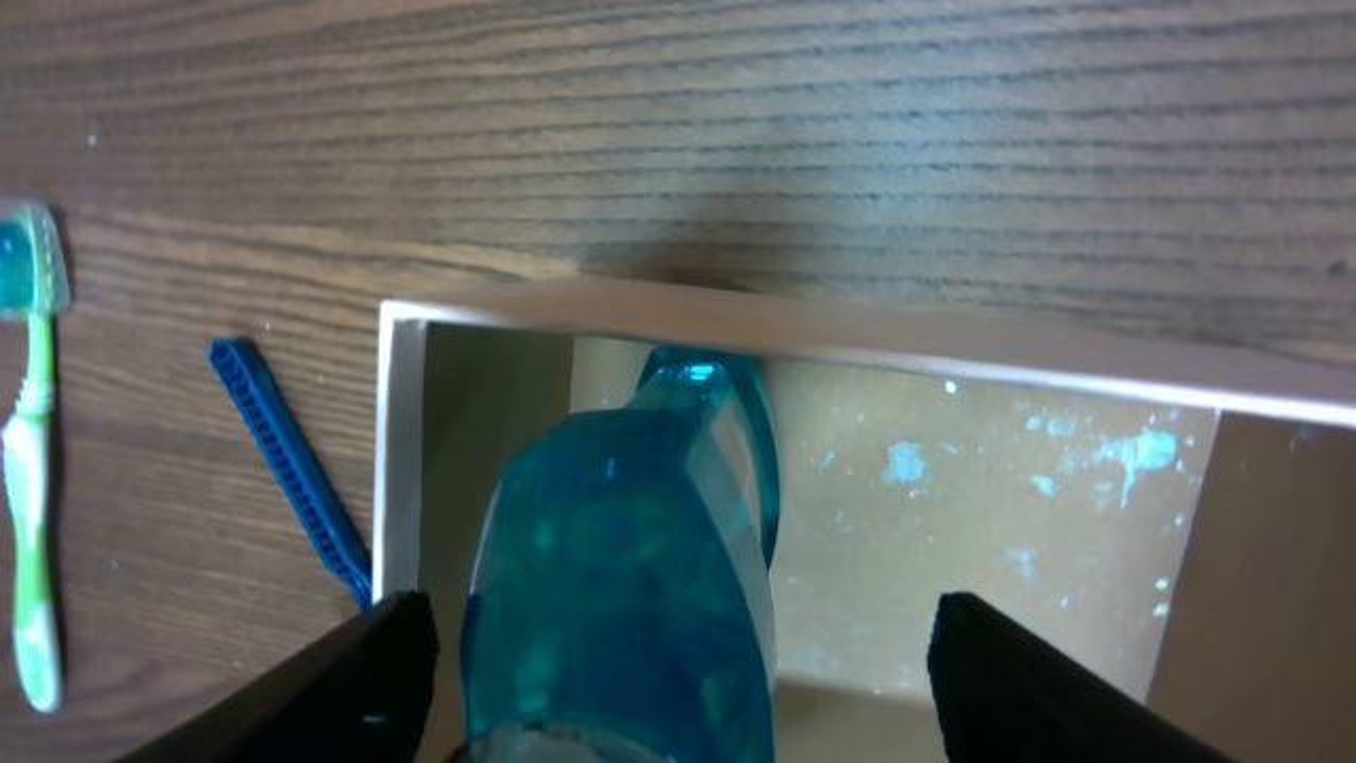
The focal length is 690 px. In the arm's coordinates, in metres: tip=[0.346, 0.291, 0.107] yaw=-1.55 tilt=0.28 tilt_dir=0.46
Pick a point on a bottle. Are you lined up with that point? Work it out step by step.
Bottle: pixel (619, 647)
Spot straight below the gripper: (670, 631)
Gap right in the picture ≈ -0.003 m
Gap up in the picture ≈ 0.011 m (as if seen from straight overhead; perspective puts the point's pixel below the landing spot)
Picture right, in the arm's axes = (cos(yaw), sin(yaw)) = (cos(-1.55), sin(-1.55)) = (0.021, -1.000)
Picture up, in the arm's axes = (-sin(yaw), cos(yaw)) = (1.000, 0.021)
Move = gap right · picture right + gap up · picture up = -0.003 · (0.021, -1.000) + 0.011 · (1.000, 0.021) = (0.011, 0.003) m
Target = tip + move = (0.346, 0.291) + (0.011, 0.003) = (0.357, 0.294) m
Length of the move = √(0.011² + 0.003²) = 0.011 m
Lined up (within 0.02 m)? 0.011 < 0.02, so yes
